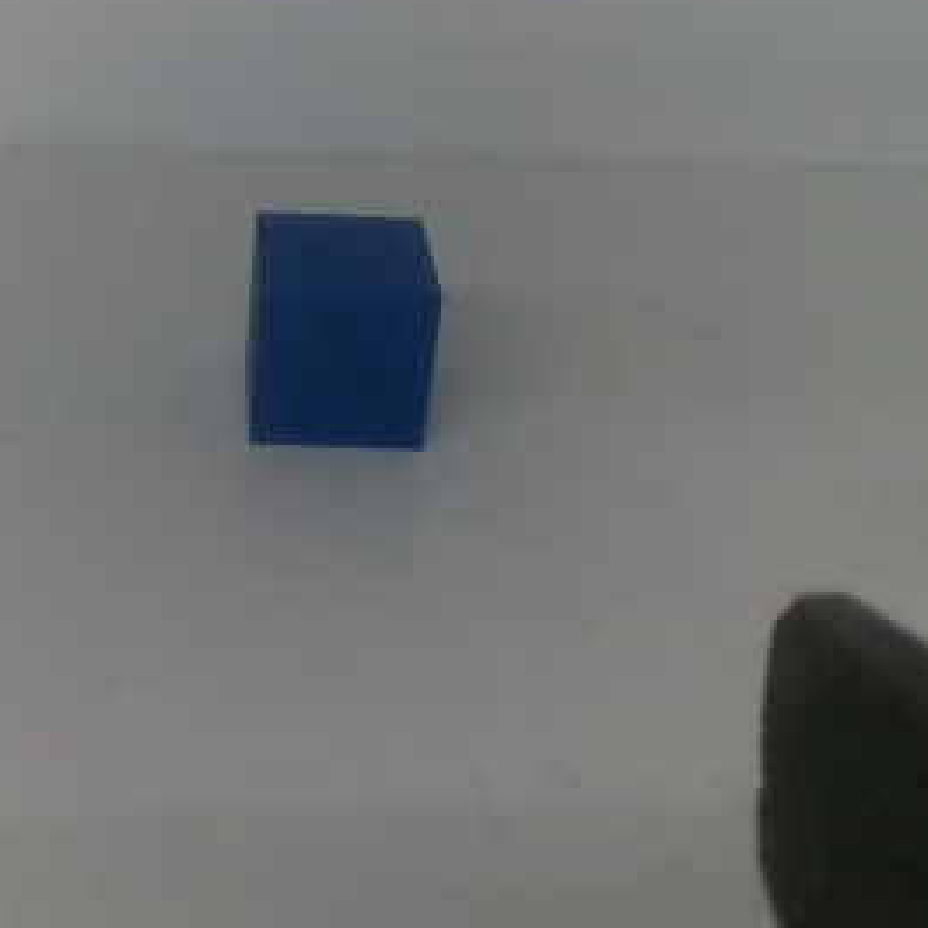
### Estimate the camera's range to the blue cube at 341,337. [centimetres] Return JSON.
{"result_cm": 44.1}

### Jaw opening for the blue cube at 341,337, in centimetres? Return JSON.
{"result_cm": 5.2}

